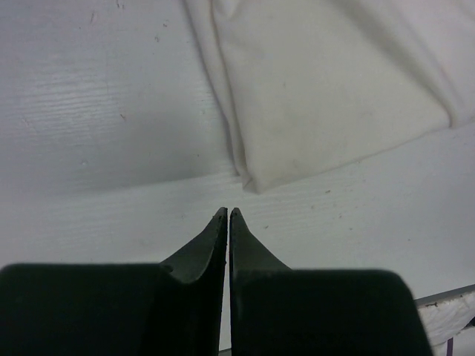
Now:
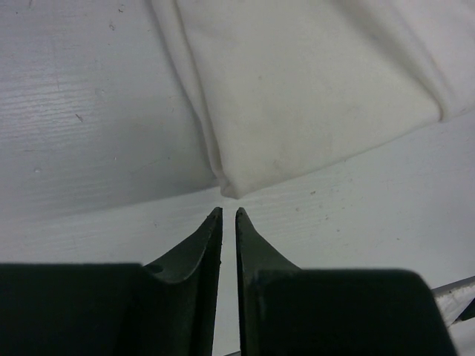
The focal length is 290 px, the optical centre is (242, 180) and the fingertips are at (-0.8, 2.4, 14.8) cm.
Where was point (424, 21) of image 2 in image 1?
[436, 36]
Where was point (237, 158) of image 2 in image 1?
[261, 157]
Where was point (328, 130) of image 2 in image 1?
[343, 133]
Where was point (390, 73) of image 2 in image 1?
[403, 83]
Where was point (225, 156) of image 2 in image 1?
[250, 154]
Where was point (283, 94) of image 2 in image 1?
[305, 100]
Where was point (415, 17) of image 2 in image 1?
[428, 32]
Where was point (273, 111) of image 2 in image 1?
[295, 116]
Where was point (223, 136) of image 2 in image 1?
[249, 137]
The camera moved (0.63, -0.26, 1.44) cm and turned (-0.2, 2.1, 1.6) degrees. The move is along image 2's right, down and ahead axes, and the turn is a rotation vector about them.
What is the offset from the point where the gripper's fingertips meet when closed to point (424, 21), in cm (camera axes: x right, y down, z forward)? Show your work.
Same point in image 1: (436, 36)
Lens distortion: small, but the point shifts too little to triangulate reliably
Depth by eye ≈ 13.7 cm
Right of the camera = (x - centre x) * depth / focal length = (424 - 242) * 13.7 / 290 = 8.6 cm
Down from the camera = (y - centre y) * depth / focal length = (21 - 180) * 13.7 / 290 = -7.5 cm
Offset = (right, down, depth) - fingertips = (8.6, -7.5, 13.7) - (-0.8, 2.4, 14.8) = (9.4, -9.9, -1.1) cm
Would the fingertips close on that exact spot? no
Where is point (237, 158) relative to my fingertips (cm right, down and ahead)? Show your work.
Same point in image 1: (261, 157)
Lens distortion: small
Without the rotation = (261, 157) rotated by (0.2, -2.1, -1.6) degrees = (250, 156)
Shift in x = 250 - 237 = 13 px
Pixels from centre = 250 - 242 = 8 px
Depth = (focal length * move right - pixels from centre * move ahead) / shift = (290 * 0.63 - 8 * 1.44) / 13 = (182.7 - 11.52) / 13 = 171.18 / 13 = 13.2 cm
Right of the camera = (x - centre x) * depth / focal length = (237 - 242) * 13.2 / 290 = -0.2 cm
Down from the camera = (y - centre y) * depth / focal length = (158 - 180) * 13.2 / 290 = -1.0 cm
Offset = (right, down, depth) - fingertips = (-0.2, -1.0, 13.2) - (-0.8, 2.4, 14.8) = (0.6, -3.4, -1.6) cm
Would the fingertips close on that exact spot? no
